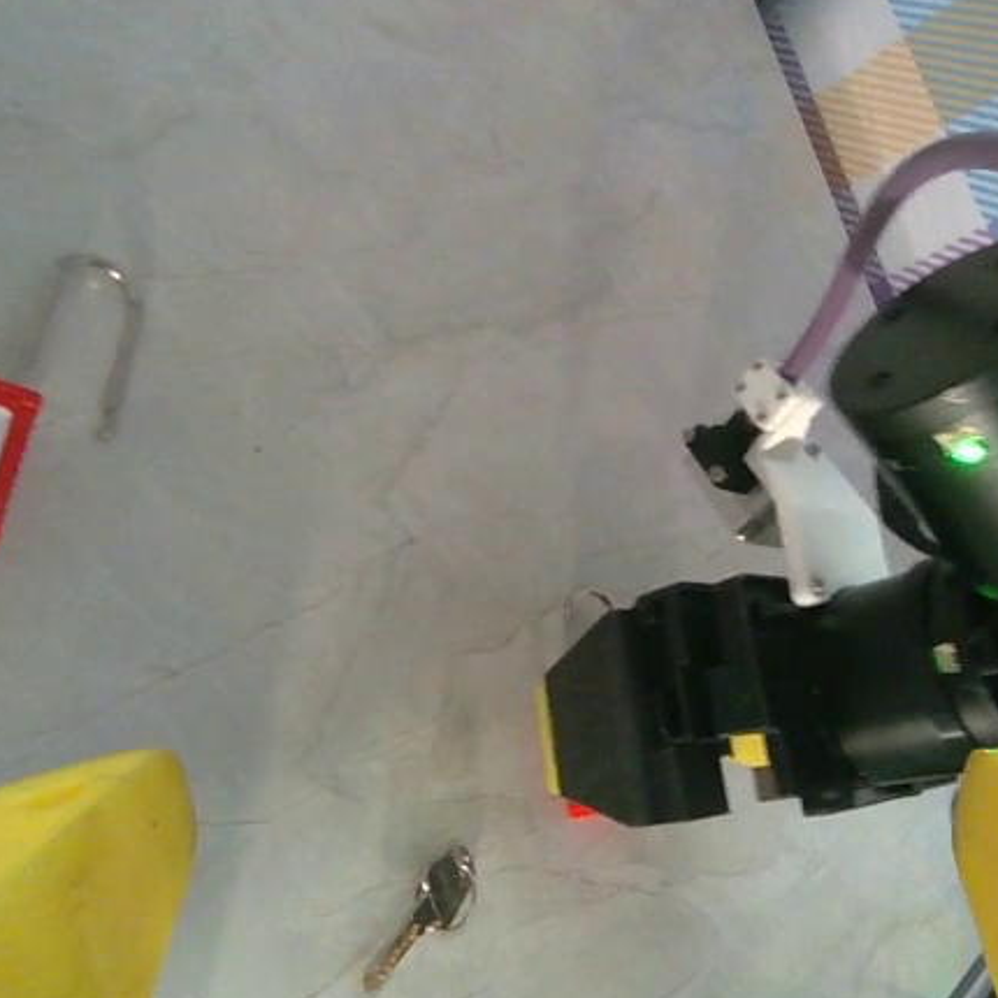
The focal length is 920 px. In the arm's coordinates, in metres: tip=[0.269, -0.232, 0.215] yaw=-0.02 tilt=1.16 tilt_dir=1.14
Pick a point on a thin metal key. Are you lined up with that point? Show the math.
Thin metal key: pixel (449, 883)
Where the gripper would land, going straight down: (20, 915)
Error right in the image ≈ 0.122 m
Error up in the image ≈ 0.014 m
Image right, in the arm's axes = (cos(yaw), sin(yaw)) = (cos(-0.02), sin(-0.02)) = (1.000, -0.020)
Image up, in the arm's axes = (-sin(yaw), cos(yaw)) = (0.020, 1.000)
Move = error right × image right + error up × image up = 0.122 × (1.000, -0.020) + 0.014 × (0.020, 1.000) = (0.122, 0.012) m
Target = tip + move = (0.269, -0.232) + (0.122, 0.012) = (0.391, -0.220) m
Length of the move = √(0.122² + 0.012²) = 0.123 m
Lined up (within 0.02 m)? 0.123 ≥ 0.02, so no
